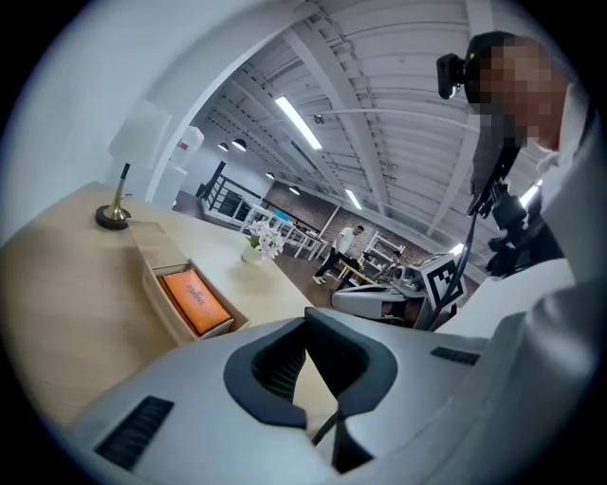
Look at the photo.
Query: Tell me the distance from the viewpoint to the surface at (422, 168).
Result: 193.7 cm
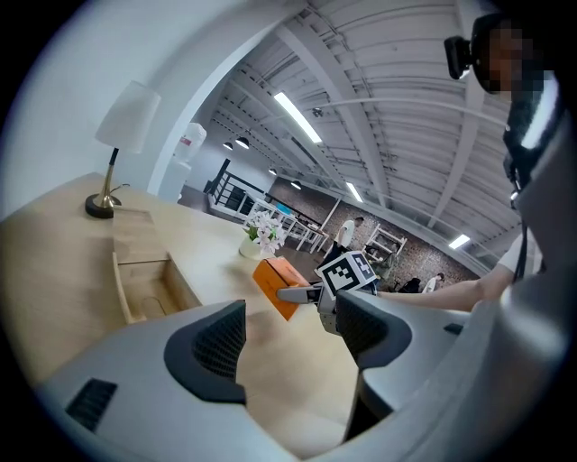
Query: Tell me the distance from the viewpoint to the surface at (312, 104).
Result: 198.7 cm
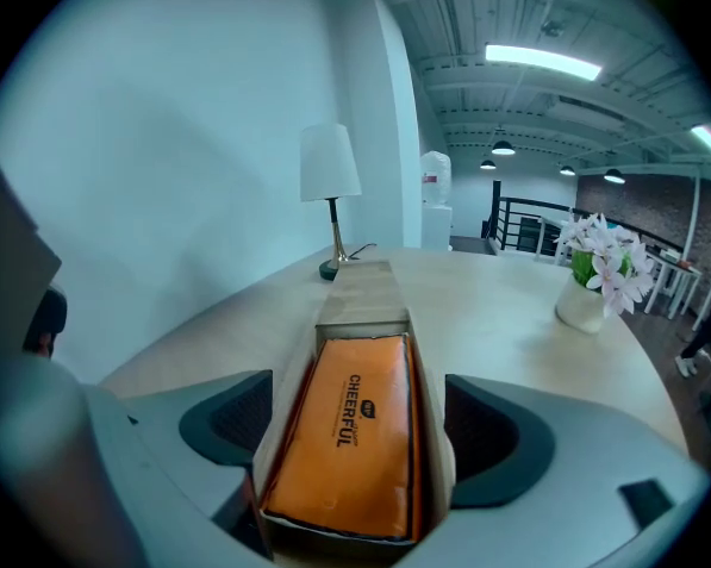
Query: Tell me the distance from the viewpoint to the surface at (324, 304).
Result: 23.7 cm
